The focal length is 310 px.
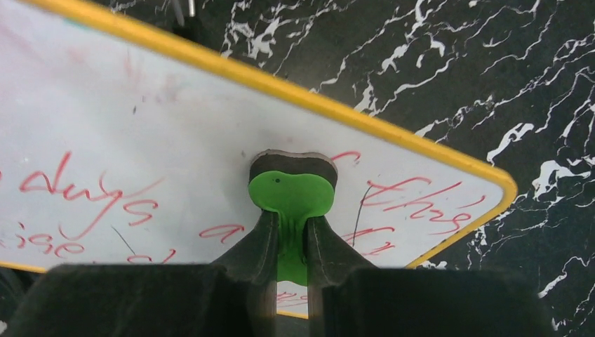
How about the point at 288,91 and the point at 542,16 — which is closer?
the point at 288,91

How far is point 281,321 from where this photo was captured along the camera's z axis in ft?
0.925

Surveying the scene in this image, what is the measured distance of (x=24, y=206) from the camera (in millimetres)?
156

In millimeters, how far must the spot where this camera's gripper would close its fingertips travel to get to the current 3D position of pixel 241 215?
25

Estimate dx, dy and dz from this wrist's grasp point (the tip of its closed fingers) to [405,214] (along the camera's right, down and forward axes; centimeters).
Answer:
(6.2, 0.4, 0.4)

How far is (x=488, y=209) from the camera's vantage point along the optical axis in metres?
0.151

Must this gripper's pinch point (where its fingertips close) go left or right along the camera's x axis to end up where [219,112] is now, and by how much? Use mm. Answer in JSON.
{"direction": "left", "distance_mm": 22}

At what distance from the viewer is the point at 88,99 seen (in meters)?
0.113

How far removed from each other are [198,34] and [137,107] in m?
0.167

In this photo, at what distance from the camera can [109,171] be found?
139 mm

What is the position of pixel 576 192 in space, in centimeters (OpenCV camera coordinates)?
(26.5, 2.0, 28.6)

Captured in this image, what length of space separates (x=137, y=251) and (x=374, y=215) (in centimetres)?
14.4

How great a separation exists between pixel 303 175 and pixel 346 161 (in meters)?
0.024

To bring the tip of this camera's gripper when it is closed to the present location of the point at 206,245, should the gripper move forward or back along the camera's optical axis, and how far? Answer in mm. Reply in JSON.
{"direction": "forward", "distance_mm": 32}

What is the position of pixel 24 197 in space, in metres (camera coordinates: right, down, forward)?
(-0.138, 0.013, 0.152)

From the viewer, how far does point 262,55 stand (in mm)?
258

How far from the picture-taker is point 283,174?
118mm

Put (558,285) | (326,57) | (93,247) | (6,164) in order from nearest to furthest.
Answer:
(6,164)
(93,247)
(326,57)
(558,285)

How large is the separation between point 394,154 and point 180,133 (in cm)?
8.9

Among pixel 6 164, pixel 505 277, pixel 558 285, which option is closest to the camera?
pixel 505 277

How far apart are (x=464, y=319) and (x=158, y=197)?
0.148 m

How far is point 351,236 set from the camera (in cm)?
16.7

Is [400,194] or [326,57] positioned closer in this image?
[400,194]

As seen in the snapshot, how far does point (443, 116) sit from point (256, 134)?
0.211m

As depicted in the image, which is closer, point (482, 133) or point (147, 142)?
point (147, 142)

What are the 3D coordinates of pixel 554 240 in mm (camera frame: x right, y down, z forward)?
(247, 66, 290)

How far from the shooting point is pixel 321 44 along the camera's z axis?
26.0cm
